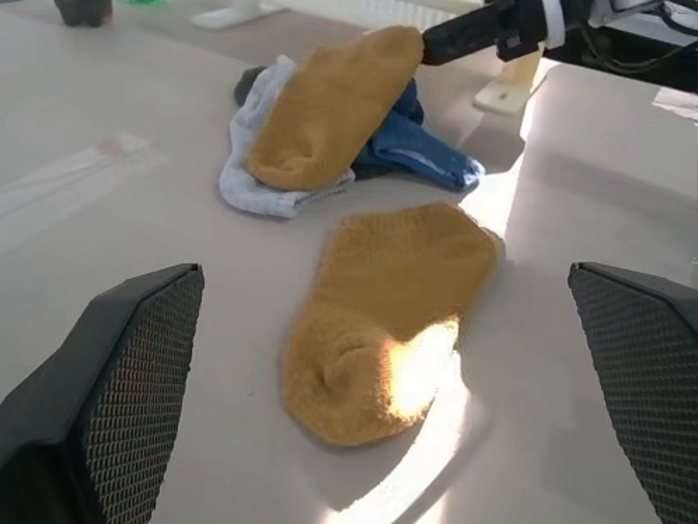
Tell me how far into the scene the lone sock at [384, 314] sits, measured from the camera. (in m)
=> 0.283 m
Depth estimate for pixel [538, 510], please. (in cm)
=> 21.7 cm
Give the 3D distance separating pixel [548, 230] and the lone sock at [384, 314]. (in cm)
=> 16.2 cm
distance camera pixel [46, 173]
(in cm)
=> 36.7 cm
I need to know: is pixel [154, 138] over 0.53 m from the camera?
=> no
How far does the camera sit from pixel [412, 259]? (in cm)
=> 32.4 cm
